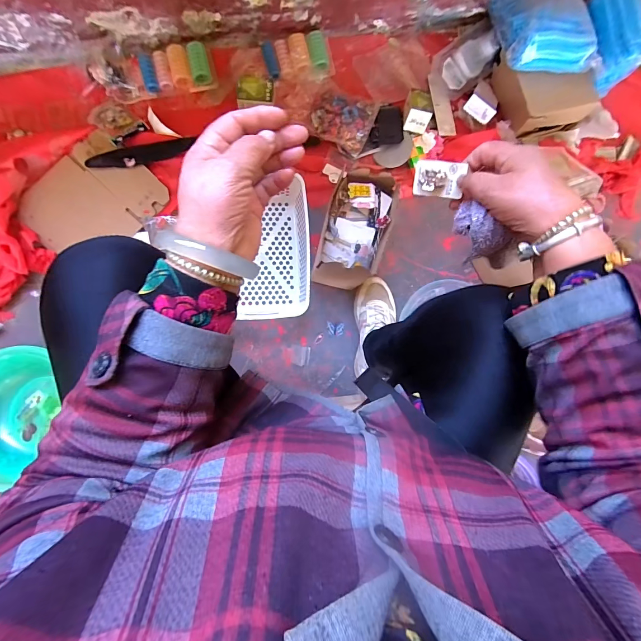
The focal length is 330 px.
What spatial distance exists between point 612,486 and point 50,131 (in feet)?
3.411

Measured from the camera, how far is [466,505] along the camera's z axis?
0.219 m

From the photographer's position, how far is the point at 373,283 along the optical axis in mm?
774

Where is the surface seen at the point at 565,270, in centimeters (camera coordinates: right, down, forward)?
(19.6, -4.0, 26.6)

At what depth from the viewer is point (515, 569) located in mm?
175

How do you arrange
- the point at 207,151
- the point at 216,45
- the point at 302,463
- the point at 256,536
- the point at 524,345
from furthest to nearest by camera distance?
1. the point at 216,45
2. the point at 524,345
3. the point at 207,151
4. the point at 302,463
5. the point at 256,536

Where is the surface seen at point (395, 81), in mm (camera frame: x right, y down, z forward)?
(183, -579, 807)

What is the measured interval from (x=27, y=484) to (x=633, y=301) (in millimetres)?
448

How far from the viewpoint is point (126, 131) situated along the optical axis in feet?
2.307

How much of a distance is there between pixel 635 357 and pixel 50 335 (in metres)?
0.476

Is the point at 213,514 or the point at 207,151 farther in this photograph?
the point at 207,151

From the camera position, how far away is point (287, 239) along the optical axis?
30.00 inches

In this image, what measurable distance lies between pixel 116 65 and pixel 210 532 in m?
0.891

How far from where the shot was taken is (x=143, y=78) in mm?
707

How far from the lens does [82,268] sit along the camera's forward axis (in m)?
0.281

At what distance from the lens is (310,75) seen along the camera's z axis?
763 mm

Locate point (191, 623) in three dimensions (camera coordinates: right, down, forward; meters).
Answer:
(-0.055, 0.130, 0.142)

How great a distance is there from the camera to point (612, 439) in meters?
0.256

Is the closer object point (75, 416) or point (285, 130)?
point (75, 416)

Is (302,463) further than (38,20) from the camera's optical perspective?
No

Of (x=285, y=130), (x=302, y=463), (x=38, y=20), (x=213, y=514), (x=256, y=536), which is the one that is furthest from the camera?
(x=38, y=20)

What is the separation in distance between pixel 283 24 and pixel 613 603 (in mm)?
1002

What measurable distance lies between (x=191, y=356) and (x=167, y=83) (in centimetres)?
75.8
